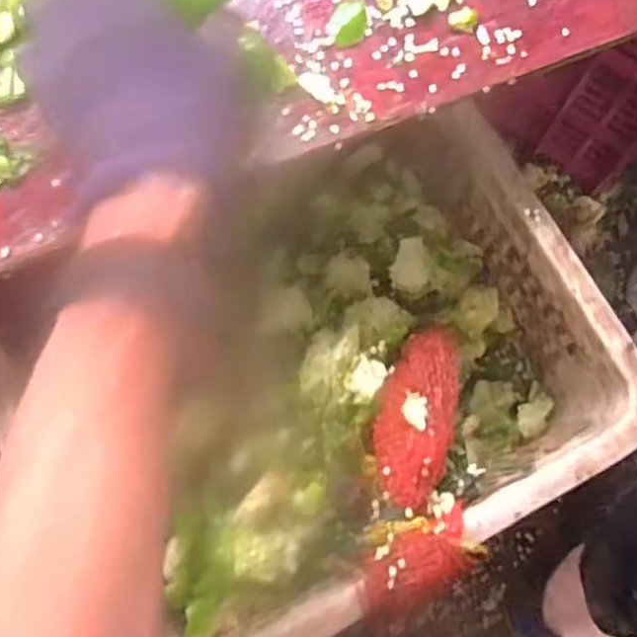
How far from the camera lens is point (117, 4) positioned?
342mm

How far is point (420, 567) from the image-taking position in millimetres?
405

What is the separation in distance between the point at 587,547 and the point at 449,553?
8.36 inches

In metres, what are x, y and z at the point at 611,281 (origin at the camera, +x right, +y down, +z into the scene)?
(0.293, -0.040, 0.712)

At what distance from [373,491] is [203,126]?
0.718 ft

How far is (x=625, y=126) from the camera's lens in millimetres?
593

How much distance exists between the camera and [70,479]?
24.8 centimetres

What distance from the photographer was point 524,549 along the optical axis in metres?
0.671

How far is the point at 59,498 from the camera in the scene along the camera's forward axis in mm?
244

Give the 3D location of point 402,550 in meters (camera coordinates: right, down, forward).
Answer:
(0.046, 0.120, 0.403)

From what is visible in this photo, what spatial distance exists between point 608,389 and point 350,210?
0.234 metres

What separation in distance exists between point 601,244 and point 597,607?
33.7 cm

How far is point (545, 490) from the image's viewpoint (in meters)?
0.422

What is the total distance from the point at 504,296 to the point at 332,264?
0.435ft

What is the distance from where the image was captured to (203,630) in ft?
1.671

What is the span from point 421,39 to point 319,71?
0.061 meters

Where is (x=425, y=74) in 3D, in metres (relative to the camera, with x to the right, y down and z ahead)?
(0.061, -0.139, 0.393)

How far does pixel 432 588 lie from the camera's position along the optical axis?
40.8 centimetres
